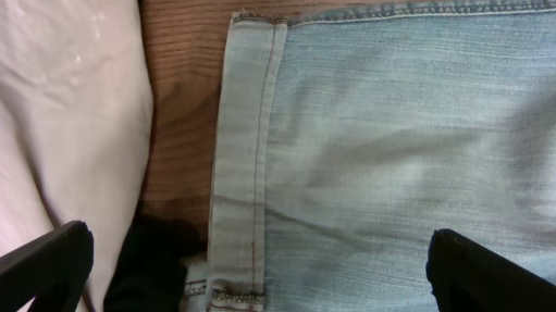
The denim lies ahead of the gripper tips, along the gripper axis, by 5 inches.
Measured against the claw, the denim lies right.
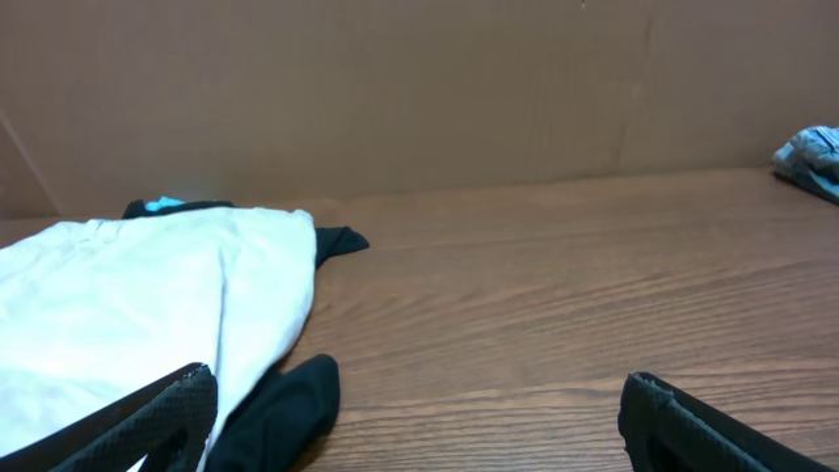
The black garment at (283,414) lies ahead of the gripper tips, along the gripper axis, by 5 inches.
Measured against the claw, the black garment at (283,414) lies left.
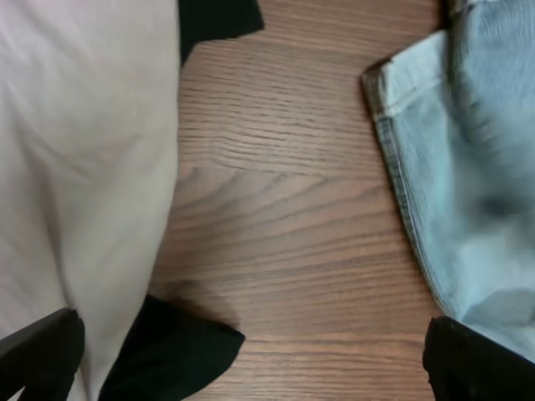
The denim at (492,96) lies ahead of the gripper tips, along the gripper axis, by 9 inches.
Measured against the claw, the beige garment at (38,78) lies left.
